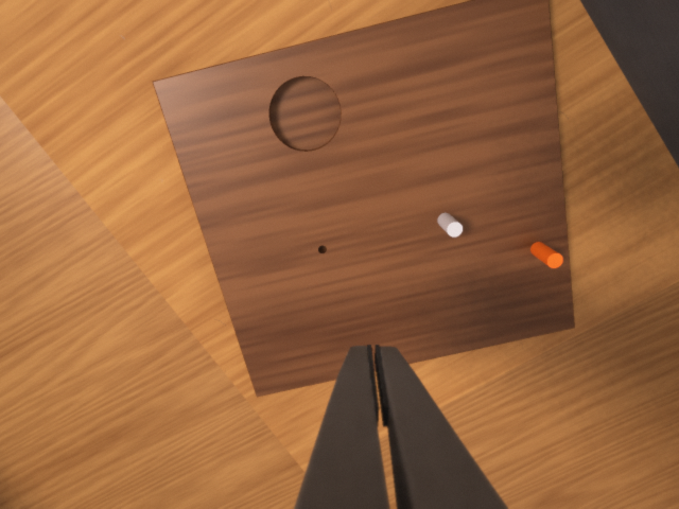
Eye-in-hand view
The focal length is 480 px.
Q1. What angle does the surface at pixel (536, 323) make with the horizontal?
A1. About 0 deg

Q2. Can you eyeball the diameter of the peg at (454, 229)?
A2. About 0.7 centimeters

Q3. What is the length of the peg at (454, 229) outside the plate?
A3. About 1.8 centimeters

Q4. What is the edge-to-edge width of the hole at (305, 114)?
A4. About 3.3 centimeters

